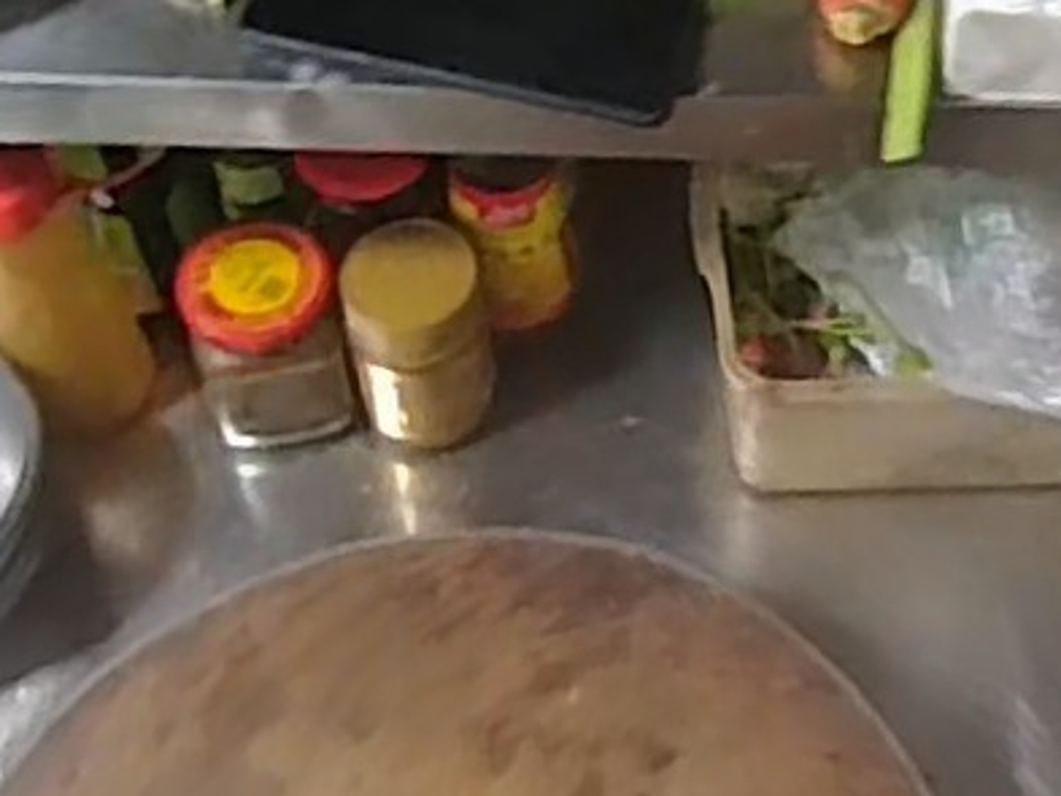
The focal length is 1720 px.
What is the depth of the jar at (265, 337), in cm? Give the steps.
Opposite edges: (243, 223), (284, 452)
Real size ≈ 11.4 cm
Apparent size = √((284 - 243)² + (452 - 223)²) = 233 px
Depth = focal length · real size / apparent size = 1720 · 11.4 / 233 = 84.2 cm
